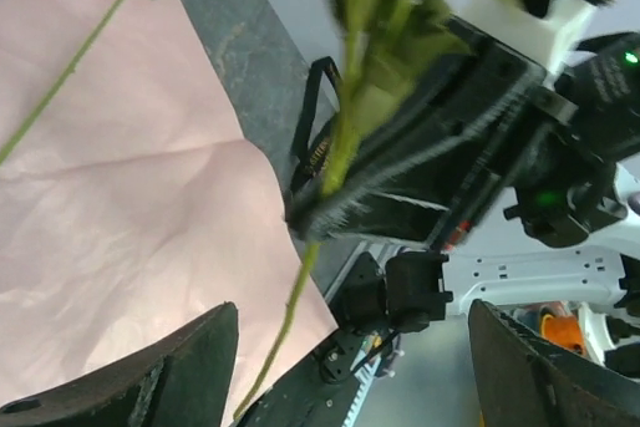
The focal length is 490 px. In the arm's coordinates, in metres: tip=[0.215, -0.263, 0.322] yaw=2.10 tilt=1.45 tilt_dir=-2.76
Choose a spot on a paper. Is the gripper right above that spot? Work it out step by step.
Paper: at (132, 214)
Going straight down, the gripper lands at: (12, 421)
Offset right in the image ≈ 0.041 m
Offset up in the image ≈ 0.183 m
Image right, in the arm's axes = (cos(yaw), sin(yaw)) = (cos(2.10), sin(2.10)) = (-0.505, 0.863)
Image up, in the arm's axes = (-sin(yaw), cos(yaw)) = (-0.863, -0.505)
Move = offset right · image right + offset up · image up = 0.041 · (-0.505, 0.863) + 0.183 · (-0.863, -0.505) = (-0.179, -0.057) m
Goal = tip + move = (0.215, -0.263) + (-0.179, -0.057) = (0.036, -0.320) m
Distance to move = √((-0.179)² + (-0.057)²) = 0.188 m
Lined up (within 0.02 m)? 0.188 ≥ 0.02, so no
